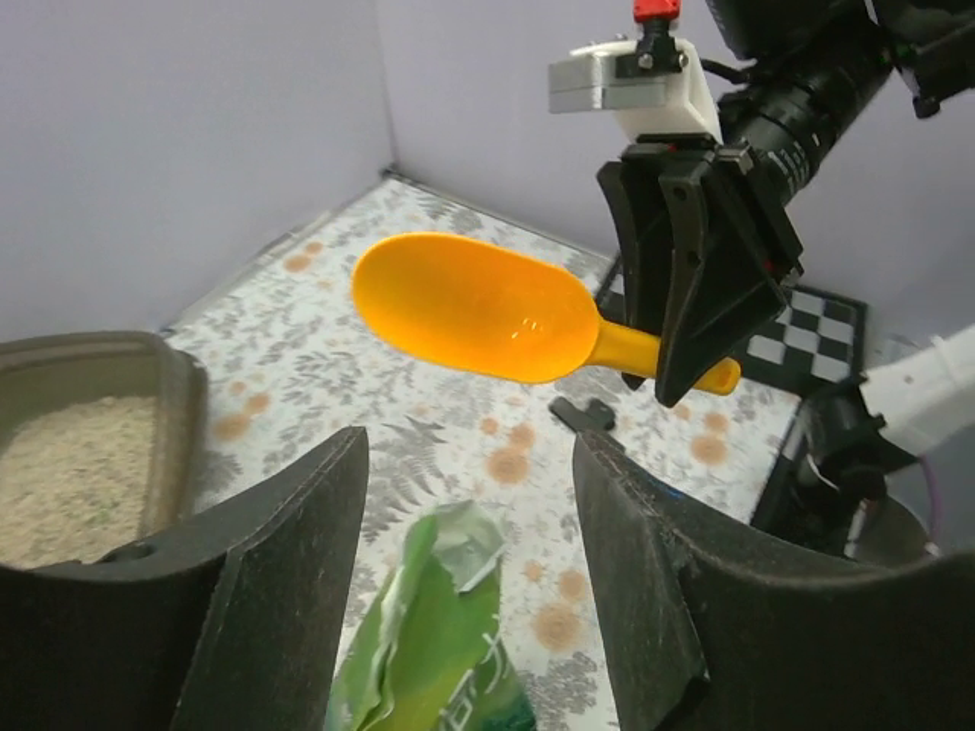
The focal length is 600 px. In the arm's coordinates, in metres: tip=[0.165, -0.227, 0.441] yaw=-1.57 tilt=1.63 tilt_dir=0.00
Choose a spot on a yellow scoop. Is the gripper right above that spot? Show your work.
Yellow scoop: at (462, 303)
Where the gripper would land: (468, 707)
Gap right in the picture ≈ -0.005 m
Gap up in the picture ≈ 0.123 m
Picture right, in the arm's axes = (cos(yaw), sin(yaw)) = (cos(-1.57), sin(-1.57)) = (0.001, -1.000)
Picture up, in the arm's axes = (-sin(yaw), cos(yaw)) = (1.000, 0.001)
Move = gap right × picture right + gap up × picture up = -0.005 × (0.001, -1.000) + 0.123 × (1.000, 0.001) = (0.123, 0.005) m
New position = tip + move = (0.165, -0.227) + (0.123, 0.005) = (0.288, -0.222) m
Length of the move = √(0.123² + 0.005²) = 0.123 m
Lined up (within 0.02 m)? 0.123 ≥ 0.02, so no
